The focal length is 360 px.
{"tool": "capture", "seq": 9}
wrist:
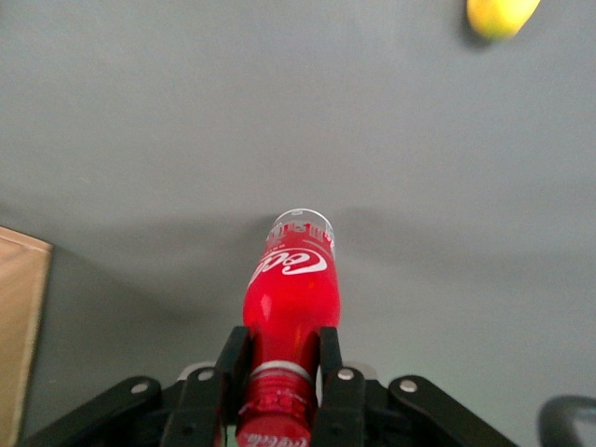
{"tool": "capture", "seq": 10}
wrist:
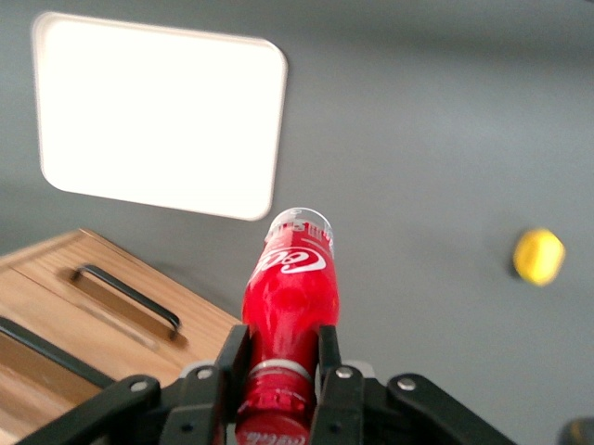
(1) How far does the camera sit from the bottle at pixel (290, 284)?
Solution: approx. 15.5 cm
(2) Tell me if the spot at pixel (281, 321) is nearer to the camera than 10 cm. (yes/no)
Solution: no
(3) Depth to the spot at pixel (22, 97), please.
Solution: approx. 55.0 cm
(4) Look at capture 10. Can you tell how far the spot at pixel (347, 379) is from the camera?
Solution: approx. 10.3 cm
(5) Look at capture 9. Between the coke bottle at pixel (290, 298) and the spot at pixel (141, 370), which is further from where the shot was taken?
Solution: the spot at pixel (141, 370)
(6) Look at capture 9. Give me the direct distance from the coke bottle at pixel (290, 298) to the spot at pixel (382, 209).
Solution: approx. 23.5 cm
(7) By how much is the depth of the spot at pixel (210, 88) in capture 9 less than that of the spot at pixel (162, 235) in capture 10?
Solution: 27.0 cm
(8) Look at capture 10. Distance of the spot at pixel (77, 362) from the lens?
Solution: approx. 38.1 cm
